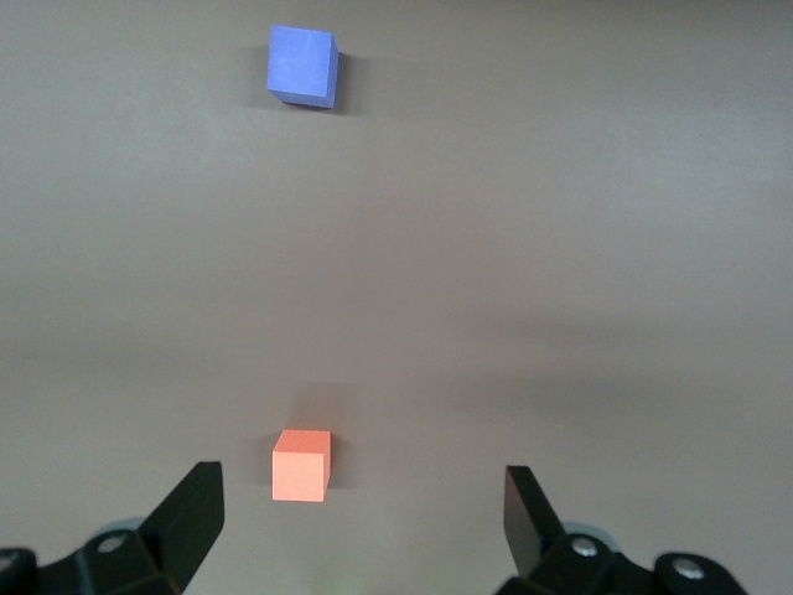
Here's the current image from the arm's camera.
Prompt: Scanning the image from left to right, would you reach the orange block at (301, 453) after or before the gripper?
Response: Before.

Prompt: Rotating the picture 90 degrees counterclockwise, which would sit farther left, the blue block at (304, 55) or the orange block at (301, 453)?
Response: The blue block.

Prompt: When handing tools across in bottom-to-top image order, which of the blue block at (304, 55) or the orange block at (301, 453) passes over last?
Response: The blue block.

